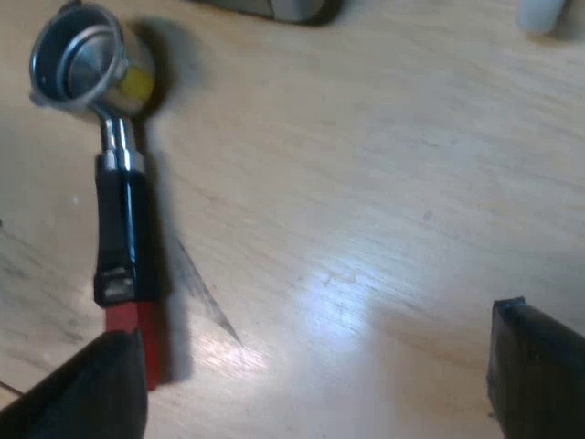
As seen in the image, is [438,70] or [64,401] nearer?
[64,401]

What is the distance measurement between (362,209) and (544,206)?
0.083m

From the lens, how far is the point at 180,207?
0.309m

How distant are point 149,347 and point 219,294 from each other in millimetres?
44

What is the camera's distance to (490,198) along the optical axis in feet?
0.864

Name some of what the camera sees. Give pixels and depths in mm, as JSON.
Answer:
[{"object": "holder", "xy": [123, 219], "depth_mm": 289}]

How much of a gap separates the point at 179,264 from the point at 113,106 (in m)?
0.090

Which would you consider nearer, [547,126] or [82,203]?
[547,126]

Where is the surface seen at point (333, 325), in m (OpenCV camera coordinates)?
(0.016, 0.048, 0.278)

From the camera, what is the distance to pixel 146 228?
0.298m

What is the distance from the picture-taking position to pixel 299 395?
27.8 cm

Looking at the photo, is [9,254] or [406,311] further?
[9,254]

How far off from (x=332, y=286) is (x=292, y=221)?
0.131 ft

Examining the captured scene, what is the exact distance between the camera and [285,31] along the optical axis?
0.996 feet

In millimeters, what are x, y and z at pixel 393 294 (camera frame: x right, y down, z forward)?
(45, 31, 271)

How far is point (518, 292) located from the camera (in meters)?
0.256

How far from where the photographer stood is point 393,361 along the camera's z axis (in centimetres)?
26.8

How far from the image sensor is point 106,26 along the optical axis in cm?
30.1
